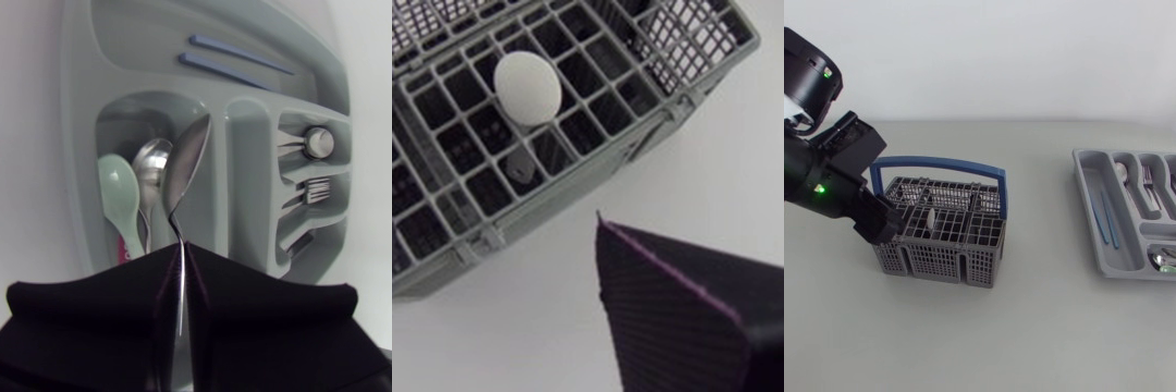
Measured from the camera, the spot at (731,151) is 32.1cm away.
The distance from the camera to the spot at (504,31) comes out to 18.8cm.
The distance between the lens and the spot at (399,357) is 26.3cm.
The spoon at pixel (526,89) has a depth from the camera of 16.2cm.
